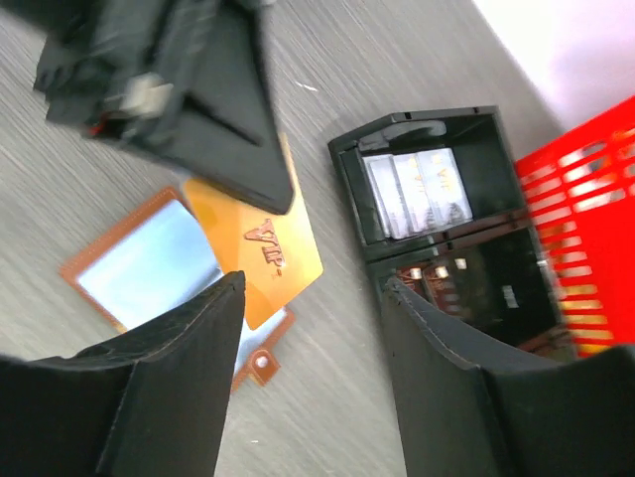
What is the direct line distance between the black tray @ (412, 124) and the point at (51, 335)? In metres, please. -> distance from the black tray @ (412, 124) to the point at (51, 335) is roughly 0.338 m
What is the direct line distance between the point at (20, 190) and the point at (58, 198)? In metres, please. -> distance from the point at (20, 190) to the point at (58, 198) is roughly 0.024 m
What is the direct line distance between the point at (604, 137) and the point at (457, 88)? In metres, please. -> distance from the point at (604, 137) to the point at (457, 88) is roughly 0.213 m
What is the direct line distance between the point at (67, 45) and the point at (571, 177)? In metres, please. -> distance from the point at (67, 45) to the point at (571, 177) is roughly 0.396 m
